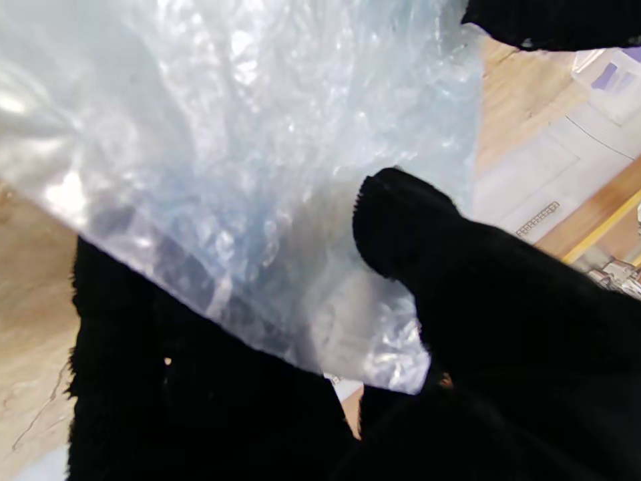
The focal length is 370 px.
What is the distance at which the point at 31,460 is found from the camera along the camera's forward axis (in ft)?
1.012

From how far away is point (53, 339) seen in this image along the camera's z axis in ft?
0.646

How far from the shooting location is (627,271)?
1.477ft

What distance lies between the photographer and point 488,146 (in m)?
0.438

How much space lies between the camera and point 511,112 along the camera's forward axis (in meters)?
0.397

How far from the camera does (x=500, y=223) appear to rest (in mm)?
489

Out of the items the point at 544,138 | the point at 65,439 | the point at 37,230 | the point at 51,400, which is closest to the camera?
the point at 37,230

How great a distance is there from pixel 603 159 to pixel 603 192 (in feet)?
0.198

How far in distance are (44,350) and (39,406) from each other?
8.2 centimetres

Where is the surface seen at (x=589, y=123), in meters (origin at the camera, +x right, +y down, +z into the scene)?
(0.404, -0.177, 0.581)

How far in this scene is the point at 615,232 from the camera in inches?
18.87

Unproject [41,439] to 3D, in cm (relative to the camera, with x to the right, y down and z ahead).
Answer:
(-23.5, 16.7, 28.6)

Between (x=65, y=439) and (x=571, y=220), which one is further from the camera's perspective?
(x=571, y=220)

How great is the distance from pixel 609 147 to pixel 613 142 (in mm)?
16

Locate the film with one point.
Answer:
(238, 168)

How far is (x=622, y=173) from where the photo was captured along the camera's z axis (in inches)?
20.90

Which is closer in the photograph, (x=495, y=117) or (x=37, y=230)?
(x=37, y=230)

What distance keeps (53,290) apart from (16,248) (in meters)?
0.039
